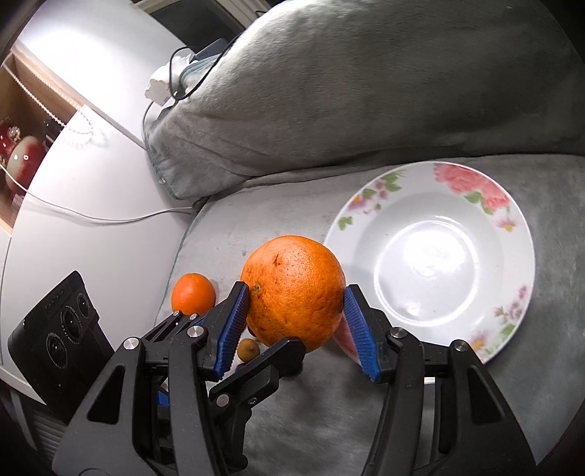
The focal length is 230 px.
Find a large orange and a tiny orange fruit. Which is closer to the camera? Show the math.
Large orange: pixel (295, 280), depth ≈ 11.1 cm
Tiny orange fruit: pixel (193, 293), depth ≈ 27.6 cm
Comparison: 11.1 < 27.6
Answer: large orange
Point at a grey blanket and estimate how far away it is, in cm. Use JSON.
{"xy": [325, 88], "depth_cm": 16.6}
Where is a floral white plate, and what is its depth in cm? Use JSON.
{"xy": [433, 242], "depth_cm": 16.3}
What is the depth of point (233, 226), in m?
0.36
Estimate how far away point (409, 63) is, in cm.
11.8
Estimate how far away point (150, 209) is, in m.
0.41
